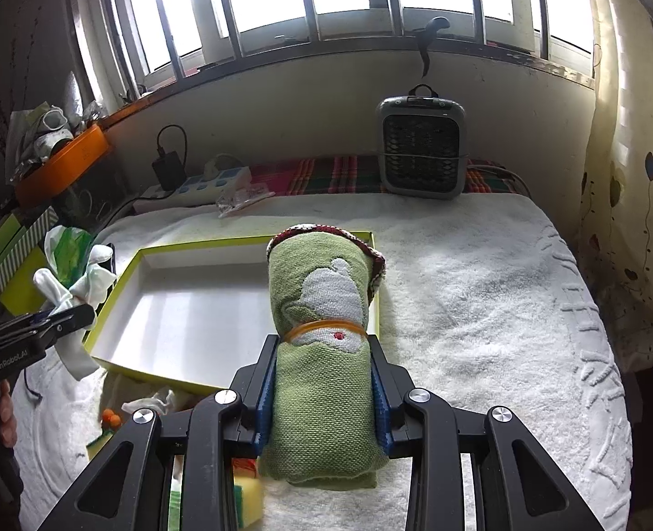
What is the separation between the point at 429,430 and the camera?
0.200 feet

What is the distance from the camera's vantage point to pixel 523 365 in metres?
0.17

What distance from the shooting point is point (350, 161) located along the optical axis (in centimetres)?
46.2

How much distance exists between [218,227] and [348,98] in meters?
0.30

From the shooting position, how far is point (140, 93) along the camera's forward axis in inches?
17.40

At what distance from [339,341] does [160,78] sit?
0.76 meters

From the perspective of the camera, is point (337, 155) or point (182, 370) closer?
point (182, 370)

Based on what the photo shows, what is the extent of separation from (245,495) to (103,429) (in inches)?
5.47

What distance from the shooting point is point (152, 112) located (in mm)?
448

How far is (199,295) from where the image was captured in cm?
26.4

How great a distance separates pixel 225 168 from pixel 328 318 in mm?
468

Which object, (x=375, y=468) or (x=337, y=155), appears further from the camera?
(x=337, y=155)

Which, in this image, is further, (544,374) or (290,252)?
(544,374)

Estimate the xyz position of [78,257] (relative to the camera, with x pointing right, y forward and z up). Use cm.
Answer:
(-43.0, 34.6, 1.8)

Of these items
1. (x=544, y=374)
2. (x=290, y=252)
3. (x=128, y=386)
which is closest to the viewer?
(x=290, y=252)

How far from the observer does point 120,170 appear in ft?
1.78

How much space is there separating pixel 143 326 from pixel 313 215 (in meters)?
0.24

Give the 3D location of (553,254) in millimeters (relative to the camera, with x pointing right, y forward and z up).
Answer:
(251, 235, 15)

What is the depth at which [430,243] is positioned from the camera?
0.27m

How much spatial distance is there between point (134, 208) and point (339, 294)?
21.64 inches

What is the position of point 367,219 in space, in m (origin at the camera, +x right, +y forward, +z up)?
(0.048, 0.324, 0.054)

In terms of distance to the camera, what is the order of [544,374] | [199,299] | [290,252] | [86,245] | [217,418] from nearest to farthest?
[217,418]
[290,252]
[544,374]
[199,299]
[86,245]

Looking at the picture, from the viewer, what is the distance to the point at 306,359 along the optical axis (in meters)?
0.09
